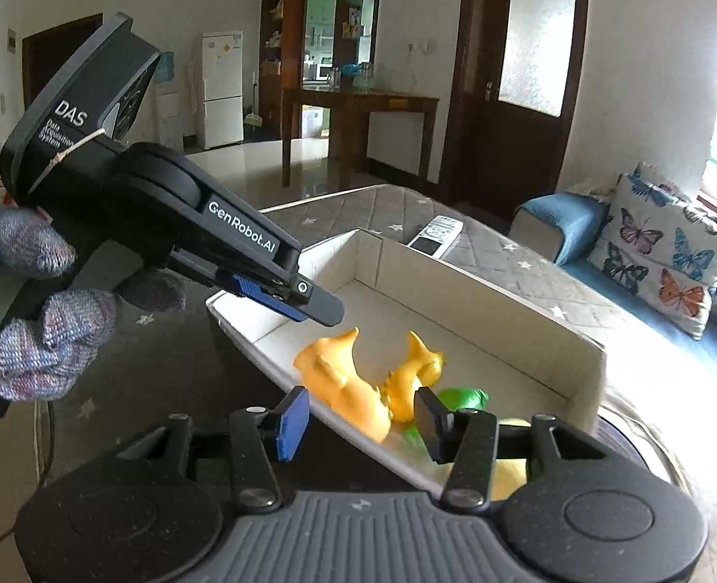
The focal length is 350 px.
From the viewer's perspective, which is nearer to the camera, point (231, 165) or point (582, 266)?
point (582, 266)

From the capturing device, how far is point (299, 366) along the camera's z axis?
0.822 ft

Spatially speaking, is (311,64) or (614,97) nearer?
(614,97)

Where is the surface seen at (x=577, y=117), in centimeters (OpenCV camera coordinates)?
(115.7, -94.6, 145.7)

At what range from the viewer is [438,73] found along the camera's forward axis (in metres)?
2.05

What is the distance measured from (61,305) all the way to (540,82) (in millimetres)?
2574

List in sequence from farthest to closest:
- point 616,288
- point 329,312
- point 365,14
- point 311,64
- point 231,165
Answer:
1. point 311,64
2. point 231,165
3. point 365,14
4. point 616,288
5. point 329,312

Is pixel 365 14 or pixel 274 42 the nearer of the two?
pixel 365 14

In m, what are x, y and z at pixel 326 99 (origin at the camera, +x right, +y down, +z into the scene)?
(-0.202, -1.204, 1.989)

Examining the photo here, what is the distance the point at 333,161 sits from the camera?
323.9 cm

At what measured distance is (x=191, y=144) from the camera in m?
3.75

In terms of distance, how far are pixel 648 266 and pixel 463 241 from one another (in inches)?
44.11

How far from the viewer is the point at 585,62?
1.28 metres

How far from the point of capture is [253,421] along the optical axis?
0.09 m

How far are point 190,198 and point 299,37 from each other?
4480 mm

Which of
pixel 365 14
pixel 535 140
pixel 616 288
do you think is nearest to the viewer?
pixel 616 288

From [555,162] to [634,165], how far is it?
0.48 meters

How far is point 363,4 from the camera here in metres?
2.41

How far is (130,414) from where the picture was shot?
244 millimetres

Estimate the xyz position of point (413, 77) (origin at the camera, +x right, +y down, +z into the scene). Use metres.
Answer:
(0.391, -1.562, 2.215)

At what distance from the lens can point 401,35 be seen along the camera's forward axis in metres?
2.13

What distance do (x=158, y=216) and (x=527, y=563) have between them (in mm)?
140

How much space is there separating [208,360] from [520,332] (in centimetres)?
28.8
